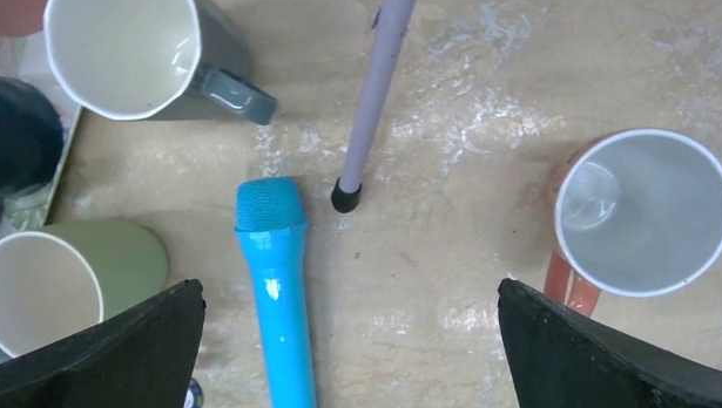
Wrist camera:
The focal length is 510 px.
<question>Compared with point (x=640, y=192), is point (x=427, y=308) closer to the camera? (yes/no)</question>
<answer>no</answer>
<question>quick q: point (x=344, y=244) under 300 mm from the cam? (yes/no)</question>
<answer>no</answer>
<question>Tell me the distance from the viewpoint to point (x=442, y=285).</question>
<answer>about 360 mm</answer>
<question>Estimate how far from the lens point (x=561, y=134) is.</question>
<answer>about 340 mm</answer>
